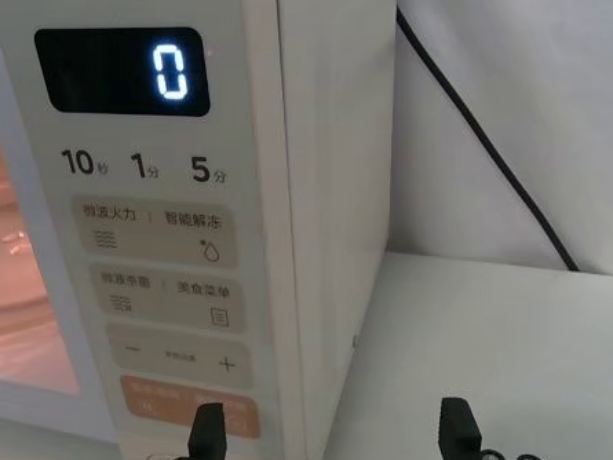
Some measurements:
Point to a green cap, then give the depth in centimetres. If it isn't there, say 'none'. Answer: none
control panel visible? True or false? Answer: True
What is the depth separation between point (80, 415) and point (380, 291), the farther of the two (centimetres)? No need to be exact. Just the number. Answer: 15
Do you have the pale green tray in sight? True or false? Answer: False
